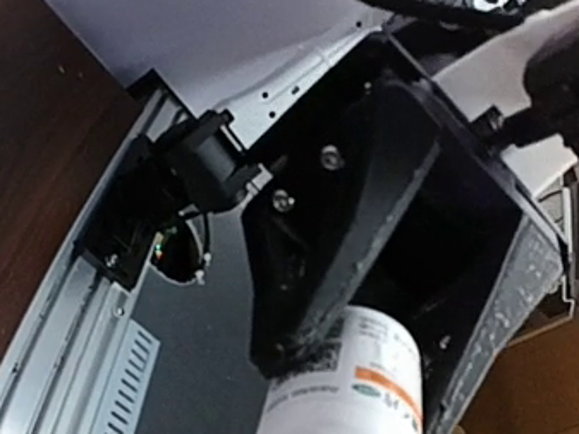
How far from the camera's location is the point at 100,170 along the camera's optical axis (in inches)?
22.39

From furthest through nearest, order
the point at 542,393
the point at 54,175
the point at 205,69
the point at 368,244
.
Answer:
the point at 542,393, the point at 205,69, the point at 54,175, the point at 368,244

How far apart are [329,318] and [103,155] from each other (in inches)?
20.47

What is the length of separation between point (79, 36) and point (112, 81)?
0.347ft

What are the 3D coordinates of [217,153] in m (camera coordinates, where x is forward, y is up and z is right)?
(0.494, 0.055, -0.062)

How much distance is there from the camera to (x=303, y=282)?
0.122 m

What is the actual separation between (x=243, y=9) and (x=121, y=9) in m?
0.155

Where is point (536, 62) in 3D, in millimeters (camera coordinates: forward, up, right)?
(131, 39, 61)

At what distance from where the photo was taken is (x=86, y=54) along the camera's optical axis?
0.634 m

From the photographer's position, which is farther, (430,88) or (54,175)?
(54,175)

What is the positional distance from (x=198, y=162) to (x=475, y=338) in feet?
1.292

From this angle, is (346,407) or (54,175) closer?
(346,407)

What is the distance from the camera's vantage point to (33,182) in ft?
1.590

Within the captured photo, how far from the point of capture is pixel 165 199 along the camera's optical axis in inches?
21.32

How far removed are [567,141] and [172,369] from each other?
458mm

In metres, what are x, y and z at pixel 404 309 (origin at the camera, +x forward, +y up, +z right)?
(0.169, -0.028, 0.034)

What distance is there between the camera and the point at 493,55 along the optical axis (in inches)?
6.47

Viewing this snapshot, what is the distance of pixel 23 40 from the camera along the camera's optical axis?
1.794 feet

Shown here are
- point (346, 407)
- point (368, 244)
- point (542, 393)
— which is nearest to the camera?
point (346, 407)

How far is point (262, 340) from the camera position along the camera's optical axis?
0.391 feet

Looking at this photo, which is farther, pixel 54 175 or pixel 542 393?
pixel 542 393

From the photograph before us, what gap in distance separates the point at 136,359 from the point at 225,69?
0.384 metres

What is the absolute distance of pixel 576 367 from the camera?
2462 millimetres
